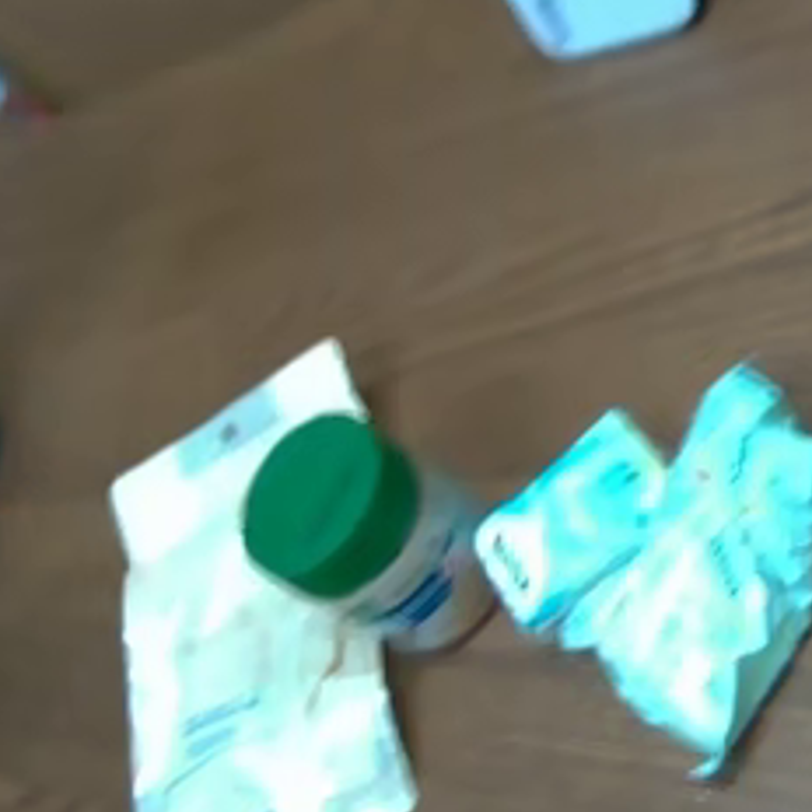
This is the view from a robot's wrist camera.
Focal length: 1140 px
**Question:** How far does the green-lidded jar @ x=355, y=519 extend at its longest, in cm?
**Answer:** I make the green-lidded jar @ x=355, y=519 about 10.0 cm.

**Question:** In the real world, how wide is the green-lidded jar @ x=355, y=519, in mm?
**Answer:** It's about 59 mm across.

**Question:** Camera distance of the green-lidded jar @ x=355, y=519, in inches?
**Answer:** Around 15.3 in.

